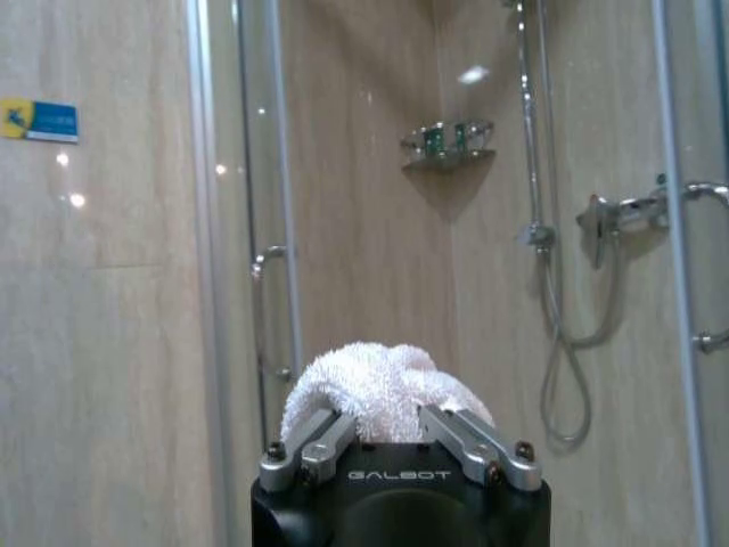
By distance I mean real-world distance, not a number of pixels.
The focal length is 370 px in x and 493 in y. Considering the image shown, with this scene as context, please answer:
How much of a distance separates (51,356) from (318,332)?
600 mm

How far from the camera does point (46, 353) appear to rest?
2.489 feet

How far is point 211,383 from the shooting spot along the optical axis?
88.3 centimetres

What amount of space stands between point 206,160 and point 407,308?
2.294 ft

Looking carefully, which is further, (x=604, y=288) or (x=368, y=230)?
(x=368, y=230)

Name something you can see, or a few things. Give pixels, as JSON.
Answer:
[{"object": "towel", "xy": [381, 391]}]

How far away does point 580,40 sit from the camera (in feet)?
3.160

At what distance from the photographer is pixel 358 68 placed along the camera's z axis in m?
1.210

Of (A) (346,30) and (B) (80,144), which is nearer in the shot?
(B) (80,144)

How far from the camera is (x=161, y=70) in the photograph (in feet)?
2.971

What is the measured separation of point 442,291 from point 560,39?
26.40 inches

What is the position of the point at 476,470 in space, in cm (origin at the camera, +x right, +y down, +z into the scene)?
(3.6, 4.9, 12.6)

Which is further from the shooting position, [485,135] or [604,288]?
[485,135]

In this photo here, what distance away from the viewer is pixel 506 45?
3.727ft

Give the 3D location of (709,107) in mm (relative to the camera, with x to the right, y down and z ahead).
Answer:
(416, -157, 456)

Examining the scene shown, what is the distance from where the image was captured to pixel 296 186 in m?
1.035

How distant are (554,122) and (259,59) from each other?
806 mm

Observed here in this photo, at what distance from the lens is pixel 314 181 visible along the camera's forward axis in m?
1.098
